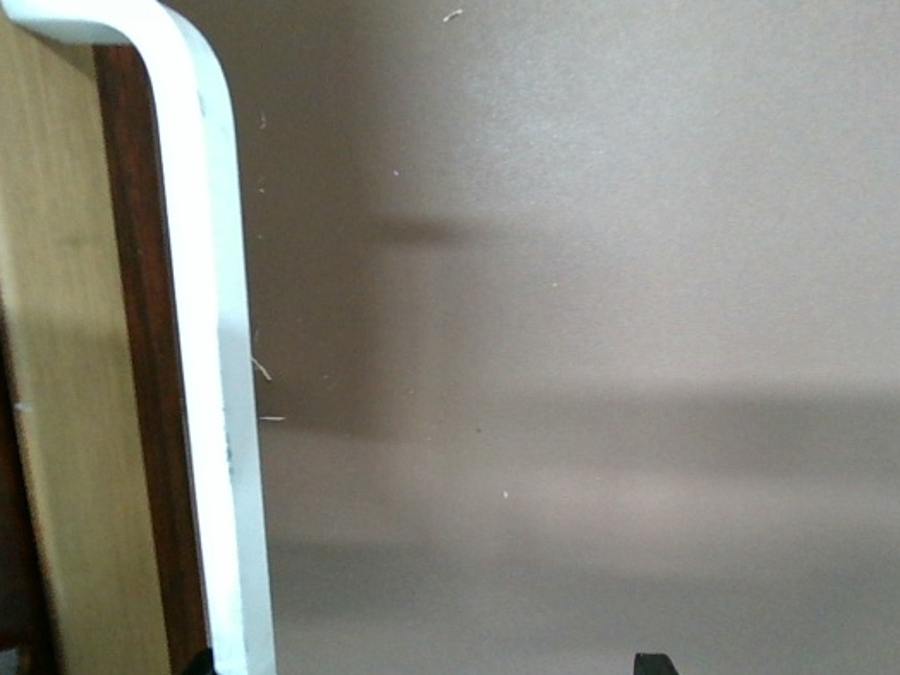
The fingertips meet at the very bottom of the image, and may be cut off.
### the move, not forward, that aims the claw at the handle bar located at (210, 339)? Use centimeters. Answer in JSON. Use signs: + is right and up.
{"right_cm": -3.8, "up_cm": 8.0}

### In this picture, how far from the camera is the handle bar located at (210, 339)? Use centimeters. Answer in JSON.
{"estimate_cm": 11.9}

